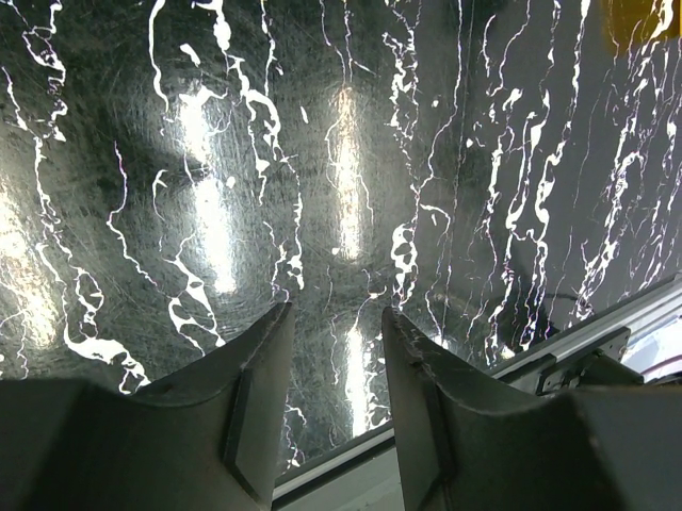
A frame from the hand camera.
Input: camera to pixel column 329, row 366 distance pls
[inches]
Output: 13.2in.
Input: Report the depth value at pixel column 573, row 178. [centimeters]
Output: 41.2cm.
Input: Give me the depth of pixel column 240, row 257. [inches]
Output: 10.3in.
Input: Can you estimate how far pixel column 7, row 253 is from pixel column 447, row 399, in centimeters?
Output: 22.3cm.
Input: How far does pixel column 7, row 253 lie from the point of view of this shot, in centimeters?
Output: 19.8cm.
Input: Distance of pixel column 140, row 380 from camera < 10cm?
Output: No.
